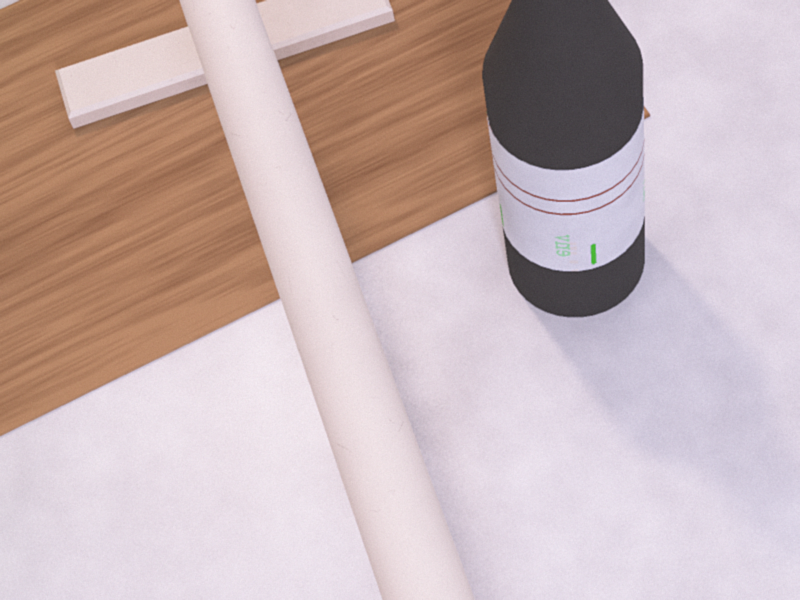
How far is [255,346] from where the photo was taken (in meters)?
0.804

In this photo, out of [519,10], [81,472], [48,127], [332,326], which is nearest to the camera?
[332,326]

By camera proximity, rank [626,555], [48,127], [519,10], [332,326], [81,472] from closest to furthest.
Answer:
1. [332,326]
2. [519,10]
3. [626,555]
4. [81,472]
5. [48,127]

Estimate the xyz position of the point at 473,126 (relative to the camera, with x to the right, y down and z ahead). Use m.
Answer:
(0.034, -0.079, 0.844)

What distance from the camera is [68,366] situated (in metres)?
0.808

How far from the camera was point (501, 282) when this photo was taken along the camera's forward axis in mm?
805

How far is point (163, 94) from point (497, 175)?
208 millimetres

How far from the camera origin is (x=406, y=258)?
2.678 feet

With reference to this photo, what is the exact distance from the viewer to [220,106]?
0.554 metres

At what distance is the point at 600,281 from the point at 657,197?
6.8 centimetres

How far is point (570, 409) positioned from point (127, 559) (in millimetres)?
194

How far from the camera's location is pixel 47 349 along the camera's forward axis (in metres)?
0.813

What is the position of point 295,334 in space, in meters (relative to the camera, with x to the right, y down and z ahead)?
(-0.029, 0.010, 0.515)

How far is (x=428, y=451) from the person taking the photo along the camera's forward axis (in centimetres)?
76.9

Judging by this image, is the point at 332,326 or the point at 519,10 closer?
the point at 332,326

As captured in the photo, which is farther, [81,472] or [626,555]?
[81,472]

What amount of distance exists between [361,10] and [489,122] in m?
0.187

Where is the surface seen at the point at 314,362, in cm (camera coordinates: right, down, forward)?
(-2.3, 1.7, 50.5)

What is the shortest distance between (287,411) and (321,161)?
4.96 inches

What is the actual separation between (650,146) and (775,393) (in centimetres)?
13.4

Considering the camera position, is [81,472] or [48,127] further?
[48,127]

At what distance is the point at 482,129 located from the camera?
0.843 meters

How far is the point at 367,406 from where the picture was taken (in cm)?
49.3
